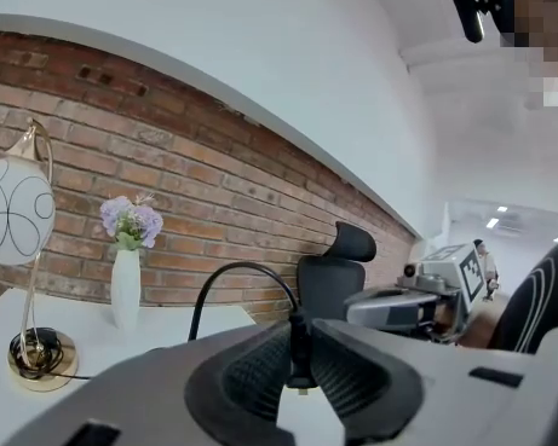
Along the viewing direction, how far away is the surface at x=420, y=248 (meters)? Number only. 2.158
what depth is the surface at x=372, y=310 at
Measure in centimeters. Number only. 15.5
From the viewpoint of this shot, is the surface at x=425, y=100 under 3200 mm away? yes
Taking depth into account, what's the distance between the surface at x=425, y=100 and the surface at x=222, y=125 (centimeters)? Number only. 239.0
